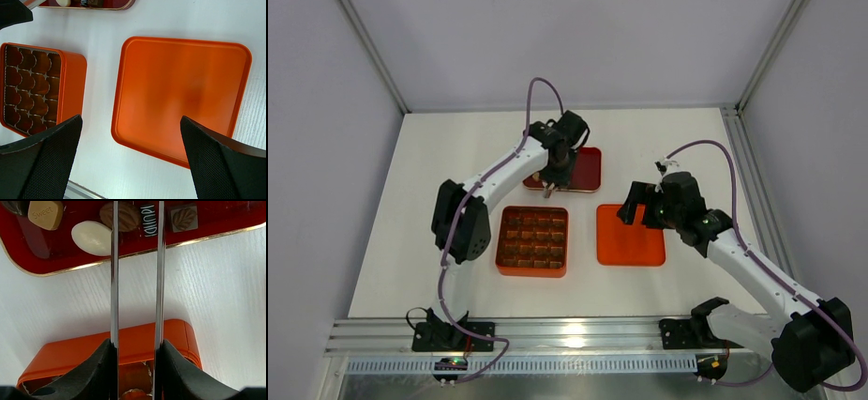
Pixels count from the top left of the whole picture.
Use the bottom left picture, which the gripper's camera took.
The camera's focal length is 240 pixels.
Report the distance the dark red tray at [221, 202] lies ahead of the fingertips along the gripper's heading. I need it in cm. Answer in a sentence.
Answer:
The approach-axis offset between the TCP and the dark red tray at [221, 202] is 11.4 centimetres.
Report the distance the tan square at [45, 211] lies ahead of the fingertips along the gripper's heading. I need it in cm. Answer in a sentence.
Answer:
The approach-axis offset between the TCP and the tan square at [45, 211] is 11.3 centimetres.
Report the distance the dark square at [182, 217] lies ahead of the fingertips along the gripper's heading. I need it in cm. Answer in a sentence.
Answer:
The approach-axis offset between the TCP and the dark square at [182, 217] is 10.0 centimetres.
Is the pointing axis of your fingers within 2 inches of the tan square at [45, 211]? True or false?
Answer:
False.
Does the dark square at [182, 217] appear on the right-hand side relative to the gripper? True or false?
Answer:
True.
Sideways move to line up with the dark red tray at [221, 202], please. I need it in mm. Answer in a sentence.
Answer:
The side-to-side move that centers the gripper on the dark red tray at [221, 202] is 70 millimetres to the right.
